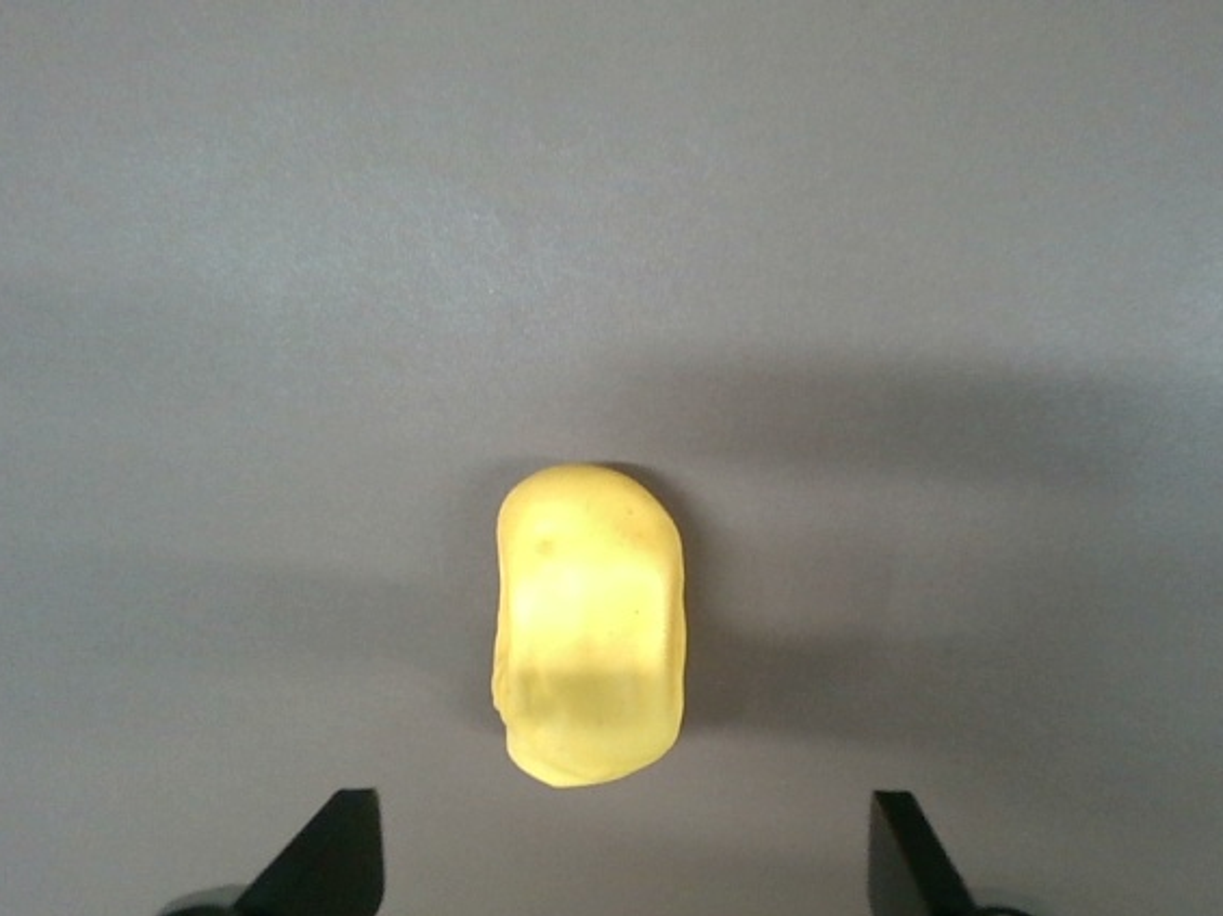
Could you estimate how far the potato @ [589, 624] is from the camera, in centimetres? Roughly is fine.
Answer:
Close to 21 cm.
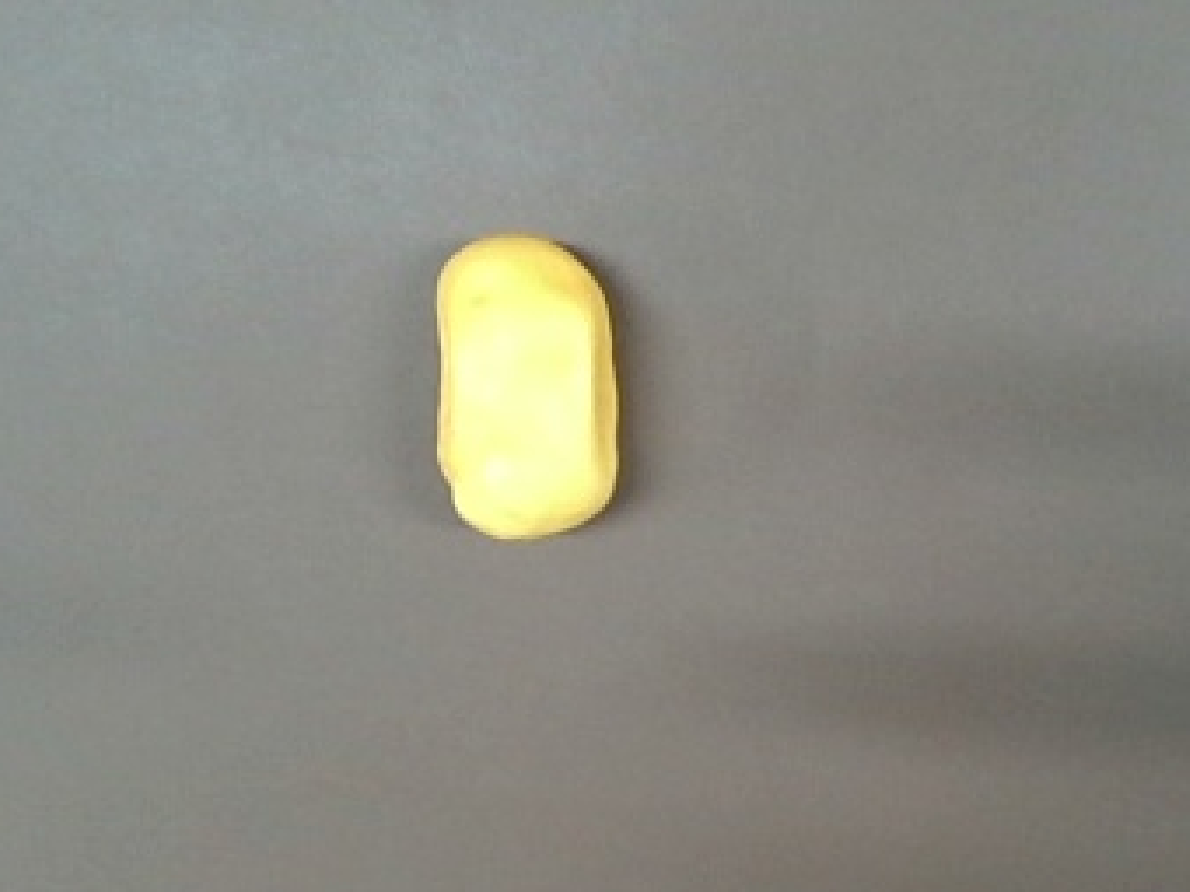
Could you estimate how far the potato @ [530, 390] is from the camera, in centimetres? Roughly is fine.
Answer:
Close to 39 cm.
